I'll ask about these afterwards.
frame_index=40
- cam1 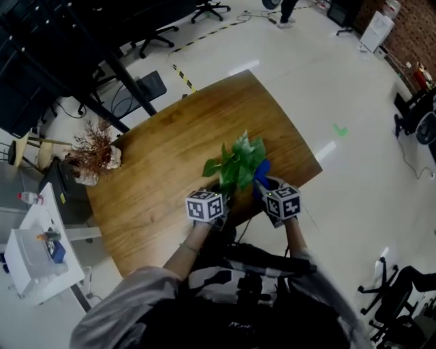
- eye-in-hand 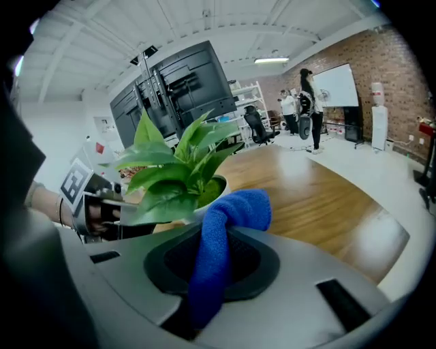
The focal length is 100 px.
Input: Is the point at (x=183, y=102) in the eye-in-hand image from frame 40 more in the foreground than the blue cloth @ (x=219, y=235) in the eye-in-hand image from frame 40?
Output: no
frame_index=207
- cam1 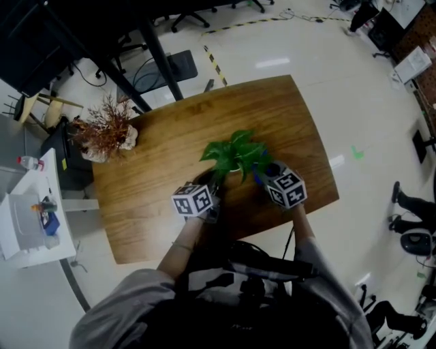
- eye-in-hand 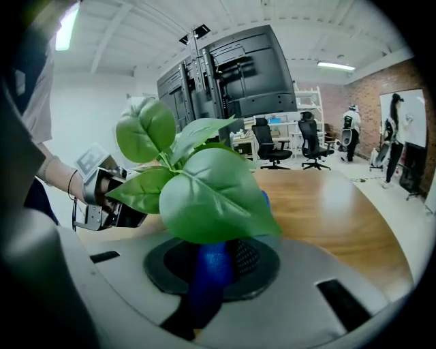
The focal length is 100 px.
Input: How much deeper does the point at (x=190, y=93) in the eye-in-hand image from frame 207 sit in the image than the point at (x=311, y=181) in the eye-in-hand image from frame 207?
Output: ~41.1 cm
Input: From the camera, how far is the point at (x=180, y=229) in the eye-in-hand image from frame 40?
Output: ~8.3 cm
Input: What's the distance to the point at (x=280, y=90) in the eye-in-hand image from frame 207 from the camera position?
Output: ~42.9 cm
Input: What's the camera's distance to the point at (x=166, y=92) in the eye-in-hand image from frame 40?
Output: ~55.8 cm
